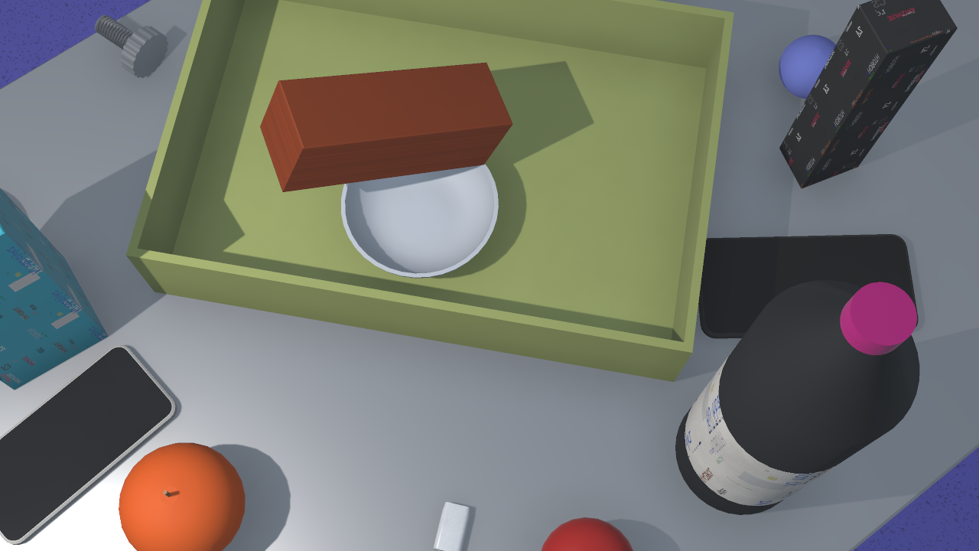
<question>How far does the box seen at (x=864, y=85) lie from the point of view of this shot (cm)?</question>
<answer>roughly 74.7 centimetres</answer>
<question>Looking at this photo, is the bottle seen at (x=801, y=393) farther from the camera than the bowl seen at (x=421, y=220)?</question>
<answer>nope</answer>
<question>distance the bowl seen at (x=421, y=220) and the bolt seen at (x=134, y=46)
Give it in cm.</question>
<answer>roughly 25.2 centimetres</answer>
<question>Depth order question: does point (x=399, y=90) come after point (x=670, y=96) going away from the camera?</question>
<answer>nope</answer>
<question>Where along the depth axis is the bolt seen at (x=134, y=46), counting from the camera (cm)?</question>
<answer>roughly 88.7 centimetres</answer>
<question>Depth reading at point (x=335, y=123) (cm)?</question>
<answer>roughly 76.1 centimetres</answer>
<question>Say how far point (x=399, y=90) is from the bottle seen at (x=801, y=393). Give it in cm.</question>
<answer>roughly 35.2 centimetres</answer>
<question>Give an estimate of the distance between the box seen at (x=864, y=85) and point (x=67, y=259). Give it in cm.</question>
<answer>roughly 56.9 centimetres</answer>
